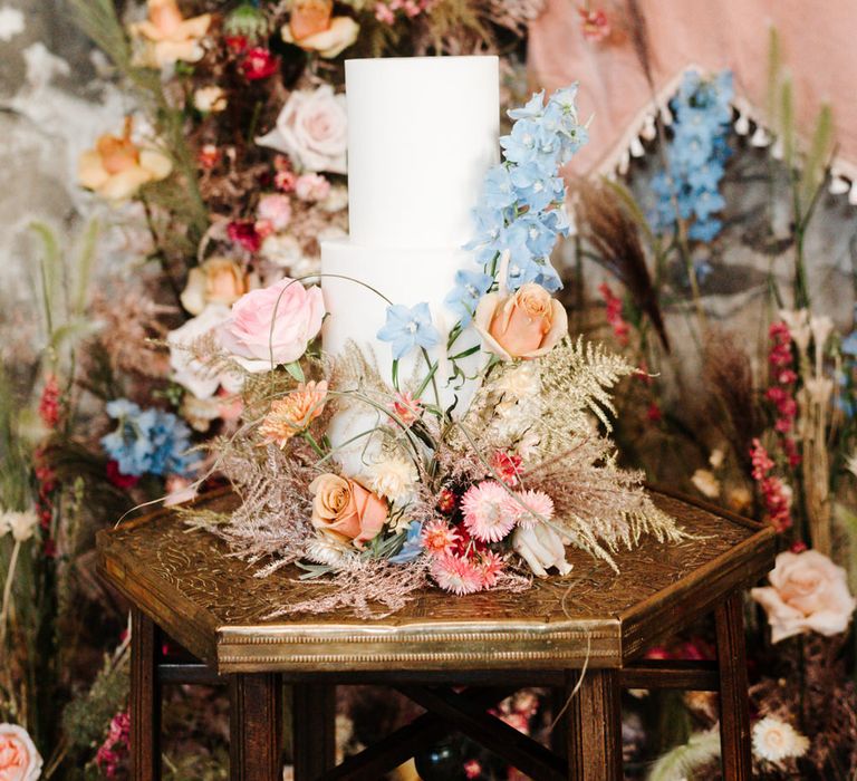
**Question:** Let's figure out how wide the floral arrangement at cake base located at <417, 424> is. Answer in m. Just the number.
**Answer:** 0.40

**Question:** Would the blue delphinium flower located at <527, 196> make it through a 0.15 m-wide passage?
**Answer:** yes

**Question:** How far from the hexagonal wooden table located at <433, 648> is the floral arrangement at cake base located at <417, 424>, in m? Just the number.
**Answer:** 0.22

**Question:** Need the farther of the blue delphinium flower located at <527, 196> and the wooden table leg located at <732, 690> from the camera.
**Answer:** wooden table leg

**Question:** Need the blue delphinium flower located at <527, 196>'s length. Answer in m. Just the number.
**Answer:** 0.22

